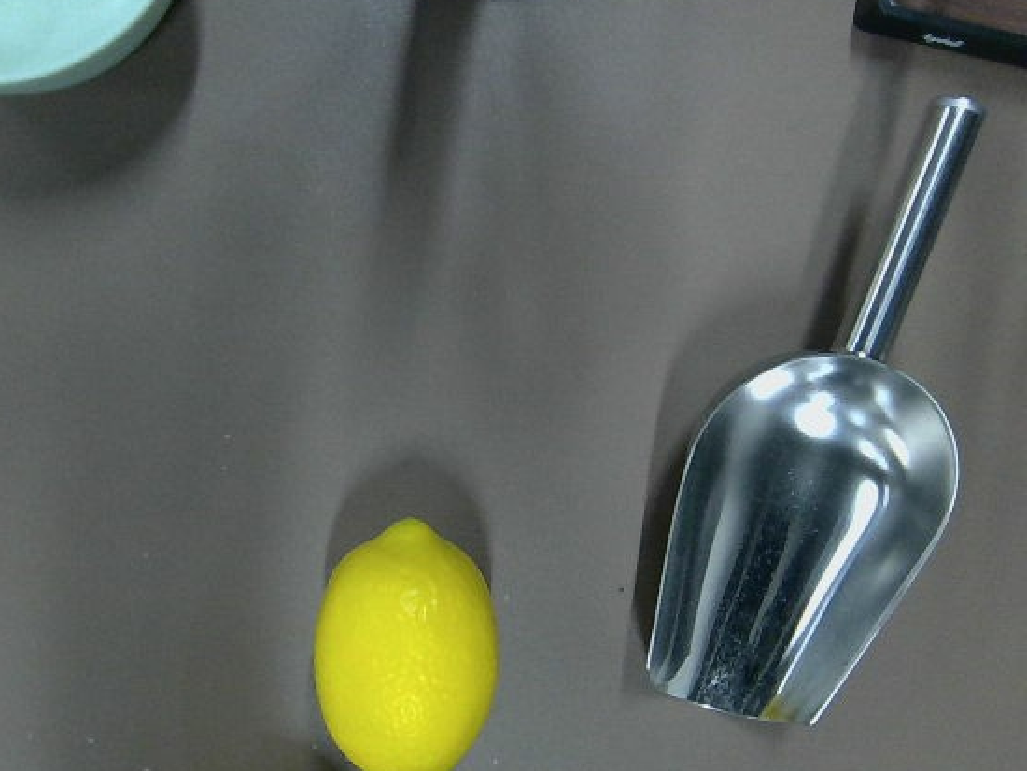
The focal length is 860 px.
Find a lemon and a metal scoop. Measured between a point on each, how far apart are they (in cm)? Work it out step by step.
Lemon: at (406, 622), depth ≈ 27.8 cm
Metal scoop: at (816, 491), depth ≈ 31.9 cm
Offset in the image plane ≈ 15.5 cm
Depth offset = 31.9 − 27.8 = 4.1 cm
Straight-line distance = √(offset in the image plane² + depth offset²) = √(15.5² + 4.1²) = 16.0 cm
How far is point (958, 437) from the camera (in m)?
0.353
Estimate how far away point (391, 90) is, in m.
0.339
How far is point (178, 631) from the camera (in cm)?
33.3
